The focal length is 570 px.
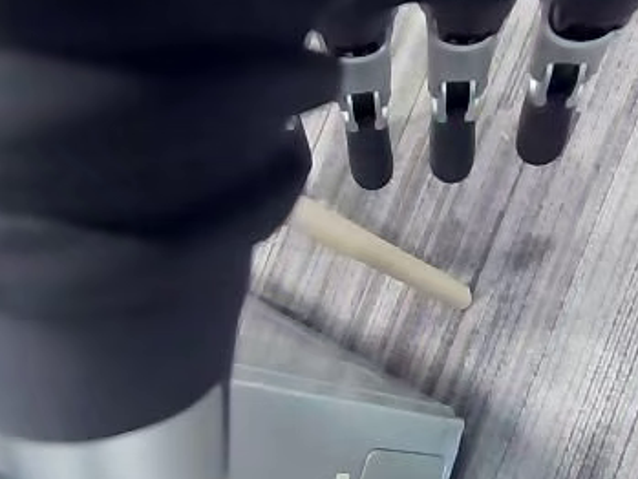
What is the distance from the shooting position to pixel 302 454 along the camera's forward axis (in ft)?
1.189

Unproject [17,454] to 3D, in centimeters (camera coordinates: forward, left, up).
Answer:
(6.6, 3.4, -2.4)

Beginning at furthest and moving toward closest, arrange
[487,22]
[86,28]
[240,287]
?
[487,22], [240,287], [86,28]

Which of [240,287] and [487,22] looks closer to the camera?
[240,287]

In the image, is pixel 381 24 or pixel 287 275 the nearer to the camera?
pixel 381 24

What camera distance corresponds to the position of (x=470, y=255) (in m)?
0.525

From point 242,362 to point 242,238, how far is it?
13.40 inches

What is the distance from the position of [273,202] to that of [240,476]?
31.3cm

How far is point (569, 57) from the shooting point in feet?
0.399

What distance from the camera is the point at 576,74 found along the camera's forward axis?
0.431ft

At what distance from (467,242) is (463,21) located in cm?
43.3

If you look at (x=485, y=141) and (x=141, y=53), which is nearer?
(x=141, y=53)

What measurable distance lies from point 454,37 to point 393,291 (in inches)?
18.07

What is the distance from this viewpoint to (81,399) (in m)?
0.062

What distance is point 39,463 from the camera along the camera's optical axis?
66 millimetres

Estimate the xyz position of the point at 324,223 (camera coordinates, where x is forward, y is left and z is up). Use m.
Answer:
(0.443, -0.005, 0.012)

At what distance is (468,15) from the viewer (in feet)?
0.377

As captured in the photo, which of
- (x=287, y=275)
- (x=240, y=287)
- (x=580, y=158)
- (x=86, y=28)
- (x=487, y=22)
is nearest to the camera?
(x=86, y=28)

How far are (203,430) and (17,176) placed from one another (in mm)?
41

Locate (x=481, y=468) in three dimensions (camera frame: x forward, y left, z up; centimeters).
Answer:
(43.3, -12.6, -17.7)

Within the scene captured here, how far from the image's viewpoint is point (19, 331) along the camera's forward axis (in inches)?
2.20

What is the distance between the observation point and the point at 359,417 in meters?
0.392

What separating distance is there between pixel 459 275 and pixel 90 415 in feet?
1.600
